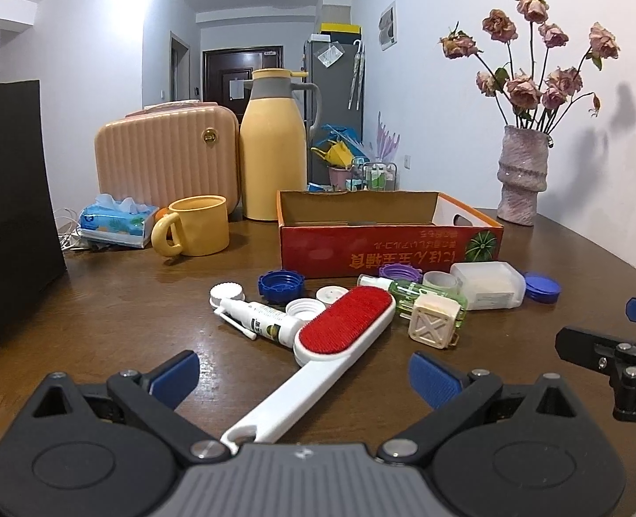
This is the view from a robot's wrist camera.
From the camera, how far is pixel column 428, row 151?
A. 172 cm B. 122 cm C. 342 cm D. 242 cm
A
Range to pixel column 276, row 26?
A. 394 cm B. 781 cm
A
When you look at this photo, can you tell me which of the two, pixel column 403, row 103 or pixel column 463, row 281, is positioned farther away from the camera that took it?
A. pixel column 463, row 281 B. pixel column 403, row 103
B
